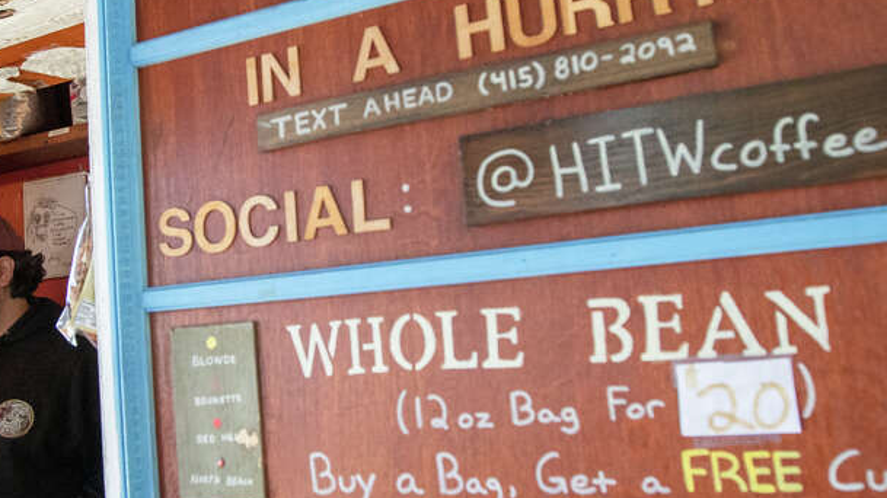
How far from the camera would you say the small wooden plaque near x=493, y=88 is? 79.4 centimeters
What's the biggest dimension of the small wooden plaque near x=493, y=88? 37.9 centimeters
